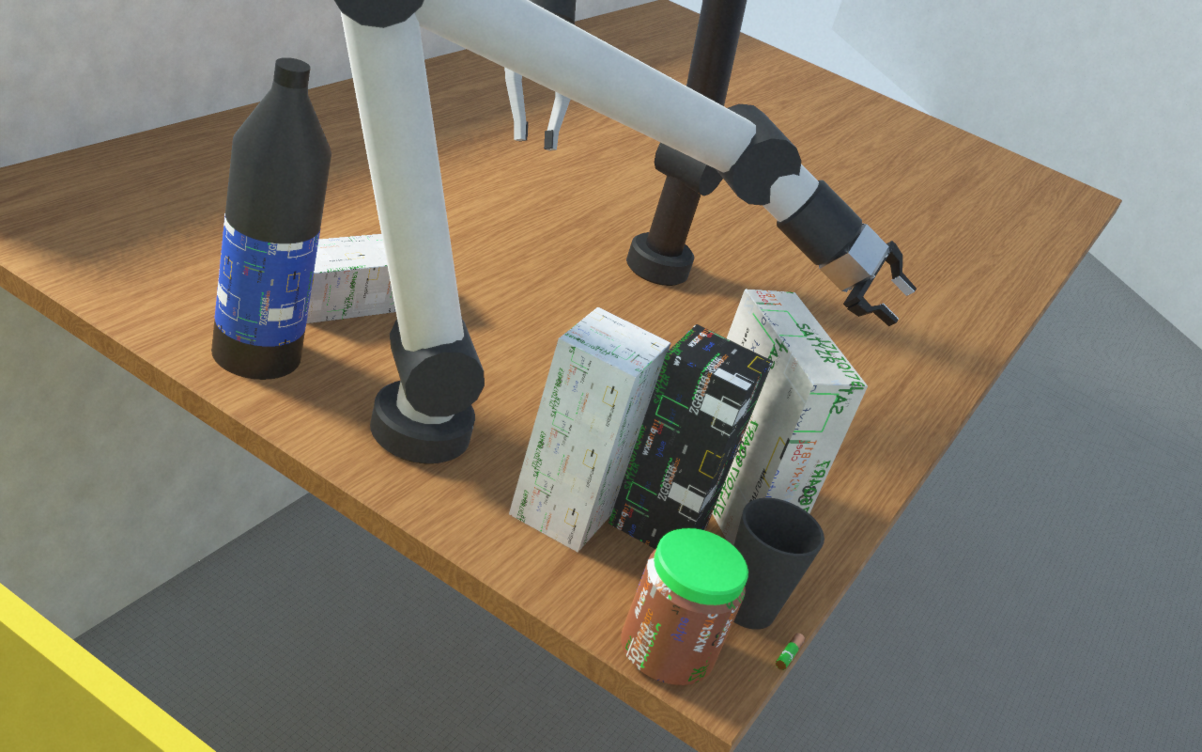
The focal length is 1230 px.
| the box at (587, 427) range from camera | 106 centimetres. |
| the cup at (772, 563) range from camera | 105 centimetres. |
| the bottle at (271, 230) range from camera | 113 centimetres. |
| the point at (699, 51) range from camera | 142 centimetres. |
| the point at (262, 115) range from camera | 109 centimetres. |
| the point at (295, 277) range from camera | 117 centimetres. |
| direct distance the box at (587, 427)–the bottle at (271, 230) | 34 centimetres. |
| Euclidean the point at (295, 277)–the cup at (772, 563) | 52 centimetres. |
